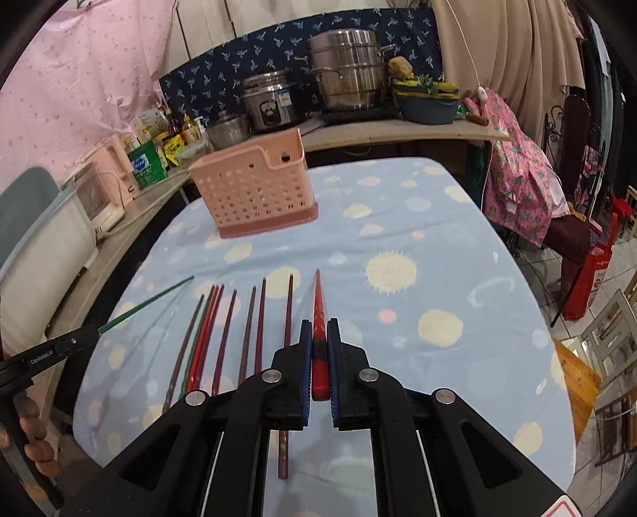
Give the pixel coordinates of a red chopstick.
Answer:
(319, 306)

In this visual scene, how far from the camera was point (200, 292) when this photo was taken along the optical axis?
0.335 metres

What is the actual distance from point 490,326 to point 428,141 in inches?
27.88

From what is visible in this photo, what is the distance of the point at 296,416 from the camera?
0.060 m

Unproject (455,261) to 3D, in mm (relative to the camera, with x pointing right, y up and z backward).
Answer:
(169, 8, -276)

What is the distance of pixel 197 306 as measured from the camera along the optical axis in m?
0.315

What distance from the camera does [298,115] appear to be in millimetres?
874

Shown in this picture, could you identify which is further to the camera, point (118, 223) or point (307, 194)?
point (118, 223)

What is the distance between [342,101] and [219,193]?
2.078 ft

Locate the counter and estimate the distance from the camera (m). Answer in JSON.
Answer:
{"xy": [458, 239], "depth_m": 0.301}

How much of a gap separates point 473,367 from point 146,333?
16.65 inches

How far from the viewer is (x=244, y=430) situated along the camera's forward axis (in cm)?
5.0

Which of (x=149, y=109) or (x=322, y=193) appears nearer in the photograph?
(x=322, y=193)

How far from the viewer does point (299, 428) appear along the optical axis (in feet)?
0.202

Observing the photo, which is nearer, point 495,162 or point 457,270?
point 457,270

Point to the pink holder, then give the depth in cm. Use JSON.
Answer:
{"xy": [255, 191], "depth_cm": 36.3}

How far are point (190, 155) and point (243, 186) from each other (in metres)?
0.641

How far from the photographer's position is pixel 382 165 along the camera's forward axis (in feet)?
1.693

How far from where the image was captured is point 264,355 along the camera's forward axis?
24.4 cm

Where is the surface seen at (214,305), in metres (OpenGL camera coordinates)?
(-0.144, -0.051, -0.312)
